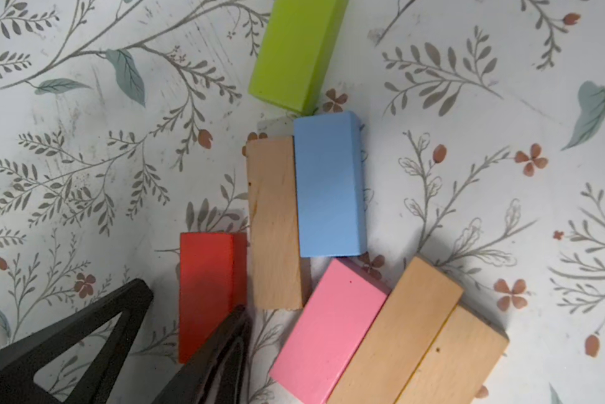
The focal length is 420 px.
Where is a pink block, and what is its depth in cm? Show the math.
Position in the image: (345, 304)
Endpoints: (292, 394), (362, 273)
Apparent size = sqrt((362 - 292)^2 + (394 - 273)^2) = 140 px
Actual size ≈ 6.1 cm
Depth = focal length * actual size / apparent size = 420 * 6.1 / 140 = 18.3 cm
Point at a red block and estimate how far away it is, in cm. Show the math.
Position in the image: (212, 286)
Endpoints: (180, 297), (246, 298)
Apparent size = sqrt((246 - 180)^2 + (298 - 297)^2) = 66 px
Actual size ≈ 3.2 cm
Depth = focal length * actual size / apparent size = 420 * 3.2 / 66 = 20.4 cm
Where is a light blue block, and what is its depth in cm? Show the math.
Position in the image: (328, 156)
Endpoints: (296, 186), (362, 183)
Apparent size = sqrt((362 - 296)^2 + (186 - 183)^2) = 66 px
Actual size ≈ 3.1 cm
Depth = focal length * actual size / apparent size = 420 * 3.1 / 66 = 19.7 cm
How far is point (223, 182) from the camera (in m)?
0.219
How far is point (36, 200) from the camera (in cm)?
25.1
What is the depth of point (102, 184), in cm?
23.9
